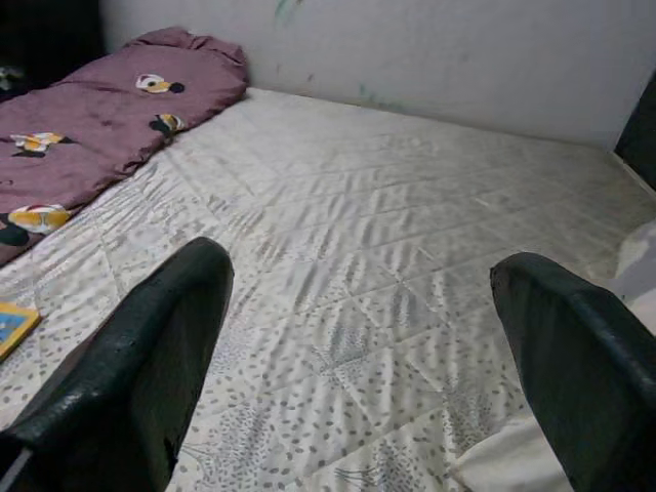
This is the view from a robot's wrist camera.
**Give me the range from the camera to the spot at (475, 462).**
The camera is 41.6 centimetres from the spot at (475, 462).

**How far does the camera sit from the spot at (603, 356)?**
Maybe 6.5 centimetres.

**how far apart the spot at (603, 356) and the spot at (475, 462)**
About 41.6 centimetres.

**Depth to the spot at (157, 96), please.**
I'd estimate 118.5 centimetres.

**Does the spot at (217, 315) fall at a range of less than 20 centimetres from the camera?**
yep

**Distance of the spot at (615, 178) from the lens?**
The camera is 113.4 centimetres from the spot at (615, 178).

